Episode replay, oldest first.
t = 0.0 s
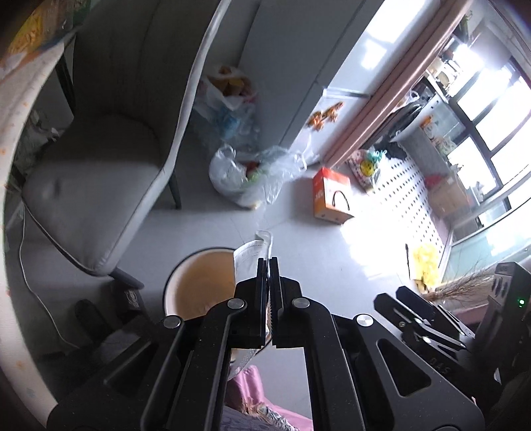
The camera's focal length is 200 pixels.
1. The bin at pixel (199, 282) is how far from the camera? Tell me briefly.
The camera is 55.8 cm from the bin at pixel (199, 282).
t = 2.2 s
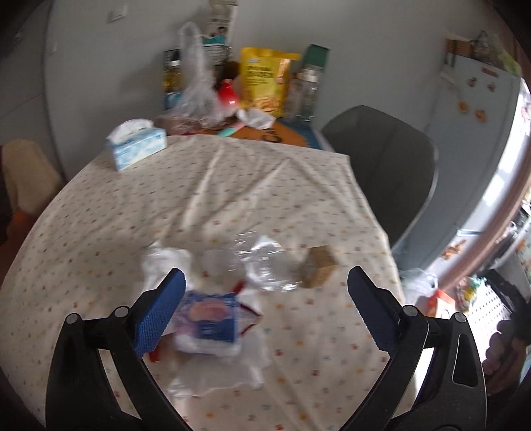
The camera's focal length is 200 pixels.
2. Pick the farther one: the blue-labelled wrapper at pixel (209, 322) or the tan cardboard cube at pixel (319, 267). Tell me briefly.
The farther one is the tan cardboard cube.
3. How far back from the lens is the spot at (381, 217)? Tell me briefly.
I'd estimate 65.4 cm.
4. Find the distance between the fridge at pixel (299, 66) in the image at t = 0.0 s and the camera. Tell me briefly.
It's 61.8 cm away.
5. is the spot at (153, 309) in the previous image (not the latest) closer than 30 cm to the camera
no
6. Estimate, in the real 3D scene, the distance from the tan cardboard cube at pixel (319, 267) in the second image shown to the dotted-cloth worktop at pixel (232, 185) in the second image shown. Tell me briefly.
~22.9 cm
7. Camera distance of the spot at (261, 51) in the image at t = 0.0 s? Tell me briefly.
Depth: 70.5 cm.
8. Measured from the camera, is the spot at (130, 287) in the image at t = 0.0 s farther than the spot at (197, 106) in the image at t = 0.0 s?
no
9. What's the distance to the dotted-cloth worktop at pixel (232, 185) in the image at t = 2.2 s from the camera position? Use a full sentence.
The camera is 37.4 cm from the dotted-cloth worktop at pixel (232, 185) in the image at t = 2.2 s.
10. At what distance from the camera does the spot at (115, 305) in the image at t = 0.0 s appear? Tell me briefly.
54.4 cm or so.
